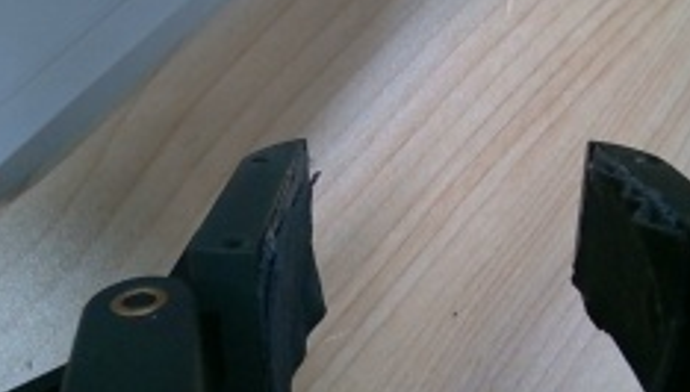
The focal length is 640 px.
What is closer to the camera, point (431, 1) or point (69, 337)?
point (69, 337)

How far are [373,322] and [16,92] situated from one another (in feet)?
0.292

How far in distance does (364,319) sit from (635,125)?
0.090 m

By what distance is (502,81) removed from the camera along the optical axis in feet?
0.535

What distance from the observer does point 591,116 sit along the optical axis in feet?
0.542

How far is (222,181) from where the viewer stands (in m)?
0.146

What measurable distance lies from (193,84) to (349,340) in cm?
6.9

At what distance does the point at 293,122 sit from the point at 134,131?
0.116 feet

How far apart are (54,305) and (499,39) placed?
0.402 feet

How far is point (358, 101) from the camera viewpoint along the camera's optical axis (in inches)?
6.12

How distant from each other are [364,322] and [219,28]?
0.253 feet

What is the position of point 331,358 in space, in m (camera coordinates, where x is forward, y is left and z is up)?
(0.140, 0.003, -0.035)

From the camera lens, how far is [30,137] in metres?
0.131

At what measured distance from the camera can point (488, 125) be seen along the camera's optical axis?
0.160 metres

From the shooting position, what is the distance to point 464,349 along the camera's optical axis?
0.145m

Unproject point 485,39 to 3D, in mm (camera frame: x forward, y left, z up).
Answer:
(165, -37, 41)

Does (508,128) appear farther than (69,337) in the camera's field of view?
Yes

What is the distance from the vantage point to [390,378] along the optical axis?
0.141m

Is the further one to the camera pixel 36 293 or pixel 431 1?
pixel 431 1

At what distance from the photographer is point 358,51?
0.520 ft

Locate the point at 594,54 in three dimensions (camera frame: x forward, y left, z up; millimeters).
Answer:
(170, -68, 39)
